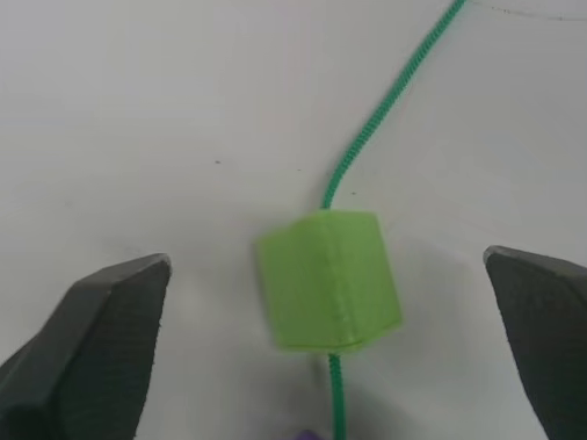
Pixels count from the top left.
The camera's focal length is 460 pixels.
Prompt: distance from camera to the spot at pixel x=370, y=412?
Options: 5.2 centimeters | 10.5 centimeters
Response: 10.5 centimeters

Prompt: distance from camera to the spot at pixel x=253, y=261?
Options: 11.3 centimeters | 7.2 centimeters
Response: 11.3 centimeters

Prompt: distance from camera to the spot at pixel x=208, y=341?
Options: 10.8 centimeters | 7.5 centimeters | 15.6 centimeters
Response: 10.8 centimeters

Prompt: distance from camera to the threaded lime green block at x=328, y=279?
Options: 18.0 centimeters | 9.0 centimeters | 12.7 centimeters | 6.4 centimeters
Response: 9.0 centimeters

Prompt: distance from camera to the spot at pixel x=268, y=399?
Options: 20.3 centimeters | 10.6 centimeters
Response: 10.6 centimeters

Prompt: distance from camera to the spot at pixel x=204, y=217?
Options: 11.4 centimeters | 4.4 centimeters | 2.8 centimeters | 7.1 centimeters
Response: 11.4 centimeters

